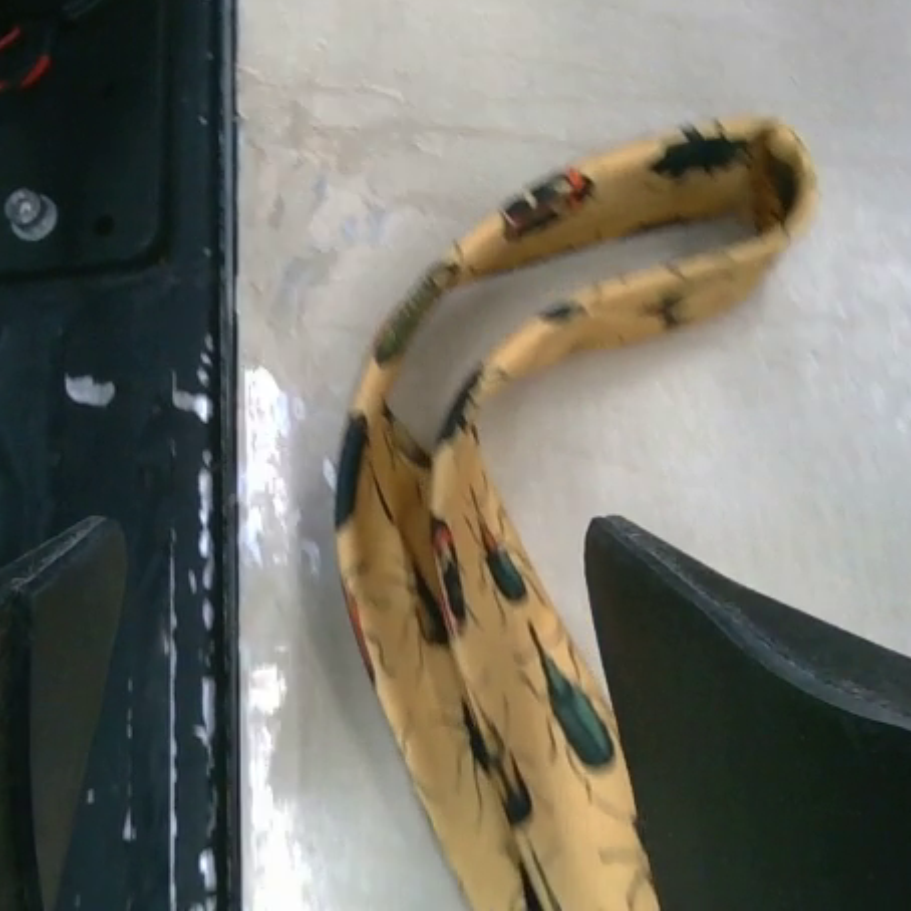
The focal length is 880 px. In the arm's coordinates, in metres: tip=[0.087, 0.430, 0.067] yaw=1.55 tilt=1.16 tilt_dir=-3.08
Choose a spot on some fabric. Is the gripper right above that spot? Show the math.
Fabric: at (490, 691)
Where the gripper would land: (391, 562)
Error right in the image: about 0.021 m
Error up in the image: about -0.027 m
Image right, in the arm's axes = (cos(yaw), sin(yaw)) = (cos(1.55), sin(1.55)) = (0.021, 1.000)
Image up, in the arm's axes = (-sin(yaw), cos(yaw)) = (-1.000, 0.021)
Move = error right * image right + error up * image up = 0.021 * (0.021, 1.000) + (-0.027) * (-1.000, 0.021) = (0.027, 0.020) m
Target = tip + move = (0.087, 0.430) + (0.027, 0.020) = (0.114, 0.450) m
Distance to move = sqrt(0.027^2 + 0.020^2) = 0.034 m
Lined up (within 0.02 m)? 0.034 >= 0.02, so no
